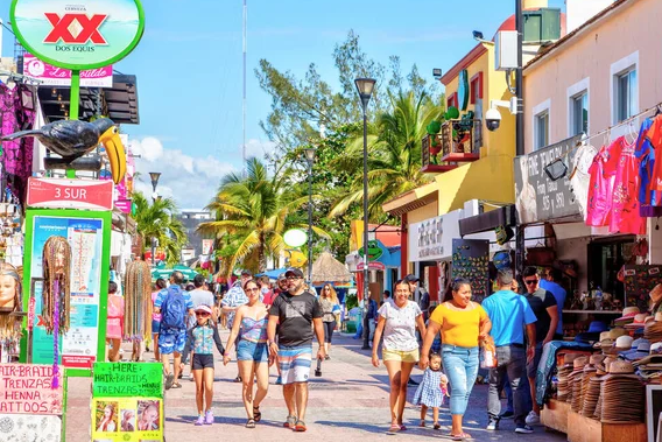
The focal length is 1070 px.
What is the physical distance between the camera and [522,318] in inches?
502

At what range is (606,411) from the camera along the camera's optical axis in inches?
414

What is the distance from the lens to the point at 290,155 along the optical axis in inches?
2098

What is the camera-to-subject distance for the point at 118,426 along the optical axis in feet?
29.3

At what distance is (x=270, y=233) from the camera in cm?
5240

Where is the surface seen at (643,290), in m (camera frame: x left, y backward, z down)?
(-4.57, -15.66, 1.02)

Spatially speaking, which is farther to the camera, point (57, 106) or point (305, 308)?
point (57, 106)

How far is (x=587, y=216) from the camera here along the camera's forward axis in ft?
41.6

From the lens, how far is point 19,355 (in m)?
11.9

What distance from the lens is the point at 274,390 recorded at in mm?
17613

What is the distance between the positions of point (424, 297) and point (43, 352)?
17.1 metres

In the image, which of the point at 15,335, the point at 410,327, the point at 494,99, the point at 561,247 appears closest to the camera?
the point at 15,335

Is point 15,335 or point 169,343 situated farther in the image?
point 169,343

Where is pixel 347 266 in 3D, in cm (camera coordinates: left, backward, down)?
(-67, -4260, 181)

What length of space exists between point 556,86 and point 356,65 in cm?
3747

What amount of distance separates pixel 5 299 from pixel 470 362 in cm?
514

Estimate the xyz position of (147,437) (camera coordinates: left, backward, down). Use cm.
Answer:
(154, -896, 181)

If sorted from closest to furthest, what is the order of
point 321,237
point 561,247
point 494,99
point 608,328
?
point 608,328, point 561,247, point 494,99, point 321,237

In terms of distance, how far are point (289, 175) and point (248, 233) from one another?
13.0ft

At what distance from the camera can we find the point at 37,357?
10.1 m

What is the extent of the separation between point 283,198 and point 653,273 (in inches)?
1486

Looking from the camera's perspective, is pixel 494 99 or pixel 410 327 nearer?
pixel 410 327

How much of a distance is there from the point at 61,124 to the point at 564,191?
7.27m
